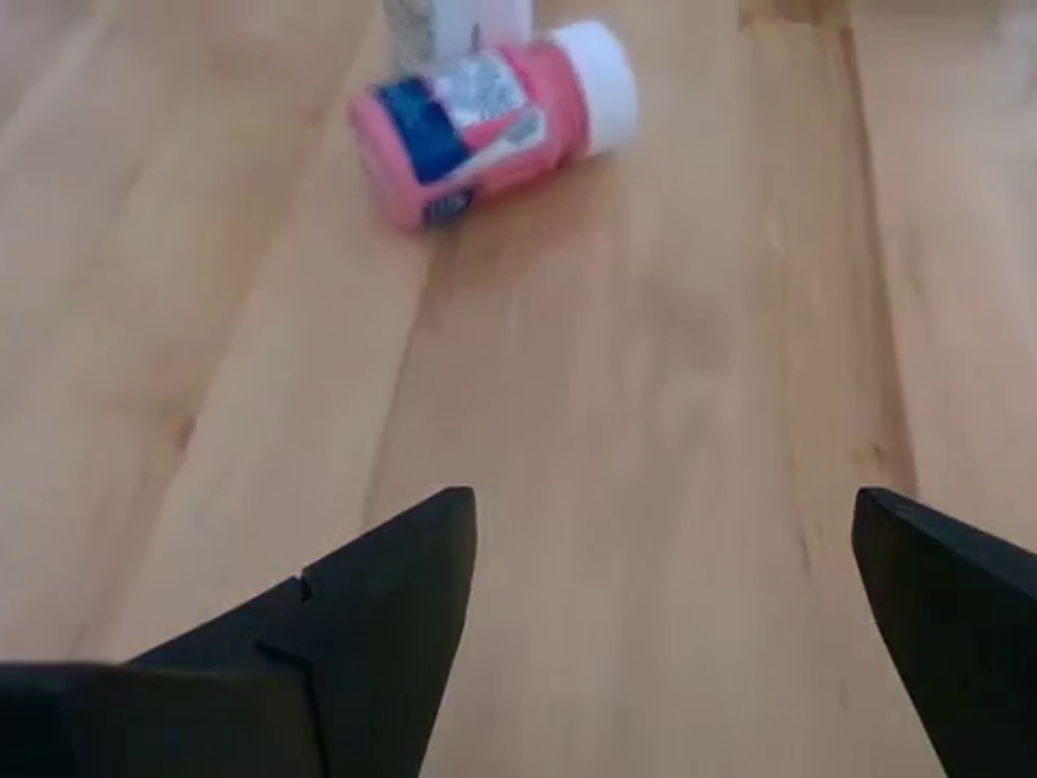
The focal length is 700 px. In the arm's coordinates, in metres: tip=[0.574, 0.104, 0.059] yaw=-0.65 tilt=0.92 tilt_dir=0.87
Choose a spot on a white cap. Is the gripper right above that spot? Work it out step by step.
White cap: pixel (595, 52)
Going straight down, the gripper lands at: (632, 613)
Offset right in the picture ≈ -0.013 m
Offset up in the picture ≈ 0.145 m
Picture right, in the arm's axes = (cos(yaw), sin(yaw)) = (cos(-0.65), sin(-0.65)) = (0.796, -0.605)
Picture up, in the arm's axes = (-sin(yaw), cos(yaw)) = (0.605, 0.796)
Move = offset right × picture right + offset up × picture up = -0.013 × (0.796, -0.605) + 0.145 × (0.605, 0.796) = (0.077, 0.123) m
Target = tip + move = (0.574, 0.104) + (0.077, 0.123) = (0.651, 0.227) m
Length of the move = √(0.077² + 0.123²) = 0.145 m
Lined up (within 0.02 m)? 0.145 ≥ 0.02, so no
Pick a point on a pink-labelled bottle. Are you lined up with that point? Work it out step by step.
Pink-labelled bottle: pixel (517, 109)
Going straight down, the gripper lands at: (632, 613)
Offset right in the picture ≈ -0.034 m
Offset up in the picture ≈ 0.125 m
Picture right, in the arm's axes = (cos(yaw), sin(yaw)) = (cos(-0.65), sin(-0.65)) = (0.796, -0.605)
Picture up, in the arm's axes = (-sin(yaw), cos(yaw)) = (0.605, 0.796)
Move = offset right × picture right + offset up × picture up = -0.034 × (0.796, -0.605) + 0.125 × (0.605, 0.796) = (0.049, 0.120) m
Target = tip + move = (0.574, 0.104) + (0.049, 0.120) = (0.623, 0.224) m
Length of the move = √(0.049² + 0.120²) = 0.130 m
Lined up (within 0.02 m)? 0.130 ≥ 0.02, so no
